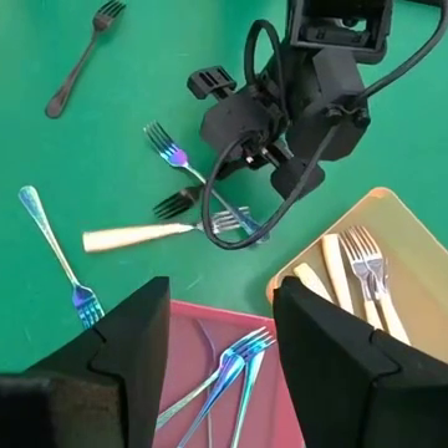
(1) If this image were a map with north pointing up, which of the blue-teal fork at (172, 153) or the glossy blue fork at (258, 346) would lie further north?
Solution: the blue-teal fork
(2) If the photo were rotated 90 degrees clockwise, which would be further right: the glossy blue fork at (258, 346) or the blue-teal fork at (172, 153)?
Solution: the blue-teal fork
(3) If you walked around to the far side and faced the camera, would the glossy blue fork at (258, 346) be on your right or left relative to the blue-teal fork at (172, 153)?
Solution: left
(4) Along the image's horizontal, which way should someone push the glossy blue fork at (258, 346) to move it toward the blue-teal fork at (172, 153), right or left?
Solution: left
